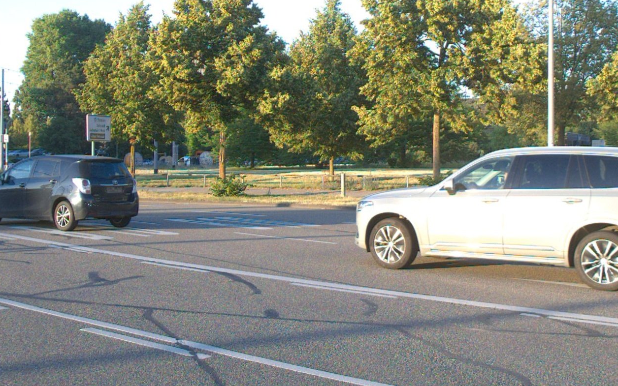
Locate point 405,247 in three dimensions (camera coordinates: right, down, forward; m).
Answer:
(1.39, 0.75, 11.54)

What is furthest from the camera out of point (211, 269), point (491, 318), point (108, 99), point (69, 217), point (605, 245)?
point (108, 99)

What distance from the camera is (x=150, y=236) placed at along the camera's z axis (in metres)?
16.1

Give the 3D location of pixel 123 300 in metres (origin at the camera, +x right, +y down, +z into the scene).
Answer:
(-2.04, 1.12, 8.75)

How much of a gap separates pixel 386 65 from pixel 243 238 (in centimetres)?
1245

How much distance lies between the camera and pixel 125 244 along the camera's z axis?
47.5 feet

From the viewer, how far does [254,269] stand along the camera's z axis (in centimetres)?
1134

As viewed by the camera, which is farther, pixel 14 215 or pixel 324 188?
pixel 324 188

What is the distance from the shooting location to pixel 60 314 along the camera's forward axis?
781 centimetres

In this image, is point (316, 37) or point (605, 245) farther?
point (316, 37)

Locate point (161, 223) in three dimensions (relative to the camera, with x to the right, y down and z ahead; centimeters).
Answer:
(-367, 73, 1979)

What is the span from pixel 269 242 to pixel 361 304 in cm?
654

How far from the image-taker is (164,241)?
602 inches

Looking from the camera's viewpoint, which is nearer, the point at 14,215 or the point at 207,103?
the point at 14,215

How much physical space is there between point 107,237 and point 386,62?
13587mm

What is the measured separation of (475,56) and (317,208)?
24.5 feet

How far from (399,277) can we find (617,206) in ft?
9.48

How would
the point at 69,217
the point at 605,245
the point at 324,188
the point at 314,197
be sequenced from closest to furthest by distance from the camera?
the point at 605,245
the point at 69,217
the point at 314,197
the point at 324,188

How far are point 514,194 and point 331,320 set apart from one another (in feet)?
13.4

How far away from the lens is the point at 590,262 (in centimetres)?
1022

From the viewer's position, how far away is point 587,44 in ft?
102

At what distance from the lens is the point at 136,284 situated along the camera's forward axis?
9.78 metres

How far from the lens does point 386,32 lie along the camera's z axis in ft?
80.9
